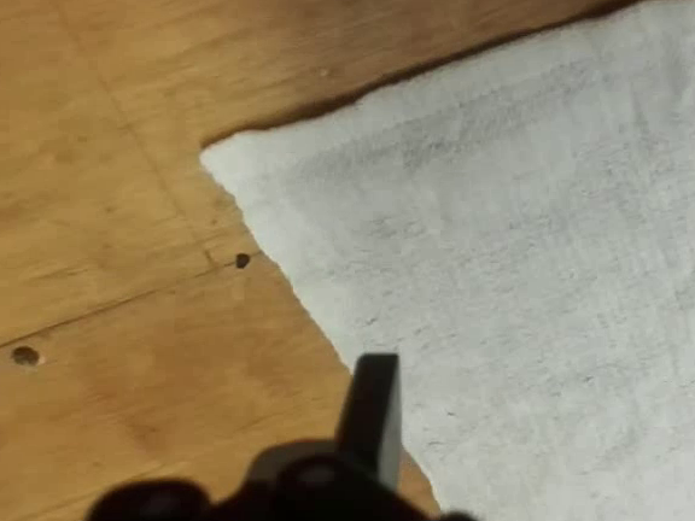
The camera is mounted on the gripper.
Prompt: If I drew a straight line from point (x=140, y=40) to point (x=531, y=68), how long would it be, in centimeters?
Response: 12.3cm

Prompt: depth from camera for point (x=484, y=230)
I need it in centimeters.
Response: 31.8cm

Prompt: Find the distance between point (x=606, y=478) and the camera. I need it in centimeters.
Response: 38.5cm

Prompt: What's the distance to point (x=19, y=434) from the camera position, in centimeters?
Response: 36.7cm

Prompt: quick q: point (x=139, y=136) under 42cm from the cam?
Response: Yes

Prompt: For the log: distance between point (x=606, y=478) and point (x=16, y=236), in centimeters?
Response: 25.9cm

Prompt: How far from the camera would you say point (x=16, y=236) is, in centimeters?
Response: 32.0cm

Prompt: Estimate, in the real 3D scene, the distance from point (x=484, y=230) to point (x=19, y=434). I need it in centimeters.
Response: 19.9cm

